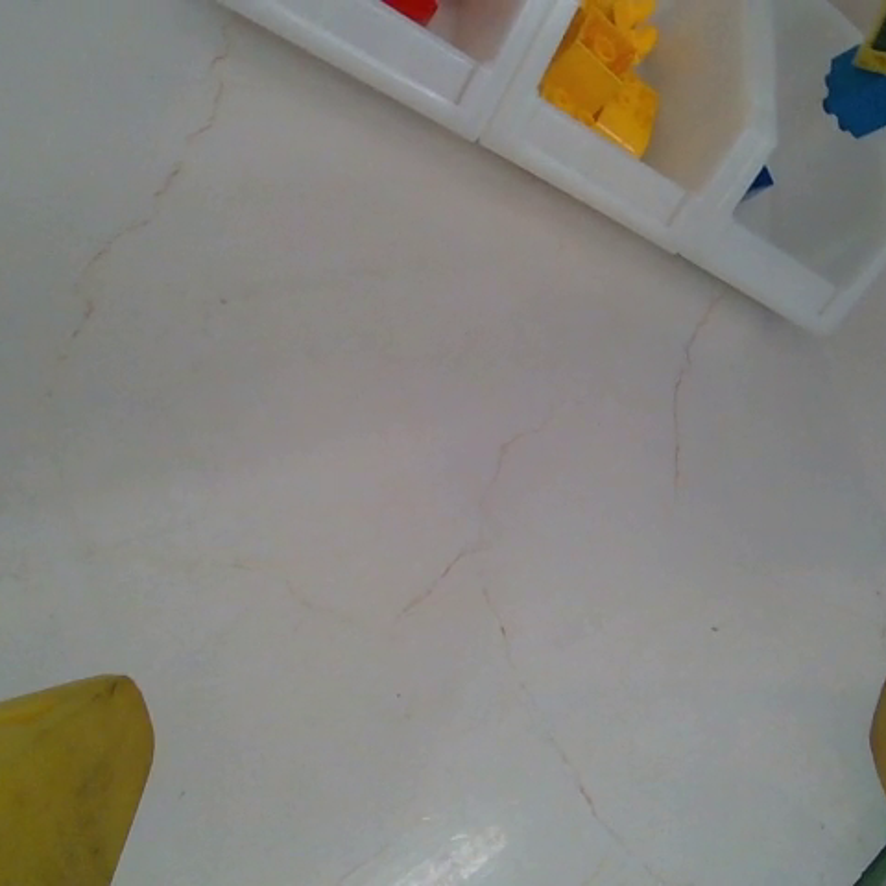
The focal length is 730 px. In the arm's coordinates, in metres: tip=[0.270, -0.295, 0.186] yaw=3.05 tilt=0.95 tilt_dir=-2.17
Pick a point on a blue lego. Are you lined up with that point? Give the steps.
Blue lego: at (868, 102)
Where the gripper would land, going straight down: (207, 705)
Error right in the picture ≈ 0.259 m
Error up in the picture ≈ 0.284 m
Picture right, in the arm's axes = (cos(yaw), sin(yaw)) = (cos(3.05), sin(3.05)) = (-0.996, 0.091)
Picture up, in the arm's axes = (-sin(yaw), cos(yaw)) = (-0.091, -0.996)
Move = error right × picture right + error up × picture up = 0.259 × (-0.996, 0.091) + 0.284 × (-0.091, -0.996) = (-0.284, -0.259) m
Target = tip + move = (0.270, -0.295) + (-0.284, -0.259) = (-0.014, -0.554) m
Distance to move = √((-0.284)² + (-0.259)²) = 0.384 m
Lined up (within 0.02 m)? 0.384 ≥ 0.02, so no
